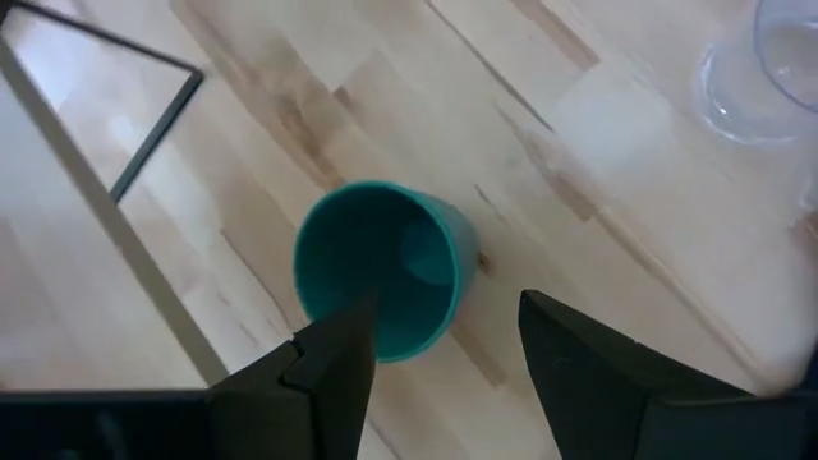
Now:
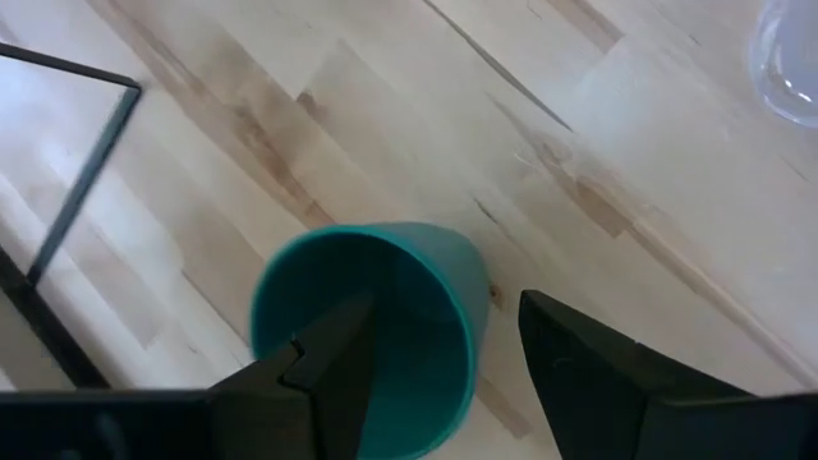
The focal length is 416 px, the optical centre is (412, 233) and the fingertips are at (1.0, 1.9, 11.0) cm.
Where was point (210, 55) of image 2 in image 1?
[264, 51]
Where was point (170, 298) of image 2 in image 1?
[208, 254]
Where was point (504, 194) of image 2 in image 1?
[497, 182]
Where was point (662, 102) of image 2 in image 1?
[628, 116]
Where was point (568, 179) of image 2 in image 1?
[548, 171]
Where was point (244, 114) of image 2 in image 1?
[287, 102]
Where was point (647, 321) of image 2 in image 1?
[607, 292]
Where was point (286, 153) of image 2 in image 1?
[321, 137]
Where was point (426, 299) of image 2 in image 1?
[427, 263]
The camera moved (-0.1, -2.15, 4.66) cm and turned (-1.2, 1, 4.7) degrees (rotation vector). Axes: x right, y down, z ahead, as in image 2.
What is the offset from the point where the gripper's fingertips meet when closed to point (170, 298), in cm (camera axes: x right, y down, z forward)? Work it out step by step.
In image 1: (208, 254)
Lens distortion: small
Without the rotation = (208, 254) rotated by (1.2, -1, -4.7) degrees = (201, 262)
Shift in y = 262 - 298 = -36 px
Pixels from centre = 262 - 233 = 29 px
Depth = (focal length * move down - pixels from centre * move ahead) / shift = (416 * (-2.15) - 29 * 4.66) / (-36) = (-894.4 - 135.14) / (-36) = -1029.54 / (-36) = 28.6 cm
Right of the camera ≈ -16.8 cm
Down from the camera ≈ 4.5 cm
Offset = (right, down, depth) - fingertips = (-16.8, 4.5, 28.6) - (1.0, 1.9, 11.0) = (-17.8, 2.6, 17.6) cm
Is that point where the fingertips would close? no
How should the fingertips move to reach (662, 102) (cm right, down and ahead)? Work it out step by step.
In image 1: (628, 116)
Lens distortion: small
Without the rotation = (628, 116) rotated by (1.2, -1, -4.7) degrees = (610, 91)
Shift in x = 610 - 662 = -52 px
Pixels from centre = 610 - 412 = 198 px
Depth = (focal length * move right - pixels from centre * move ahead) / shift = (416 * (-0.1) - 198 * 4.66) / (-52) = (-41.6 - 922.68) / (-52) = -964.28 / (-52) = 18.5 cm
Right of the camera = (x - centre x) * depth / focal length = (662 - 412) * 18.5 / 416 = 11.1 cm
Down from the camera = (y - centre y) * depth / focal length = (102 - 233) * 18.5 / 416 = -5.8 cm
Offset = (right, down, depth) - fingertips = (11.1, -5.8, 18.5) - (1.0, 1.9, 11.0) = (10.1, -7.7, 7.5) cm
Is that point where the fingertips would close? no
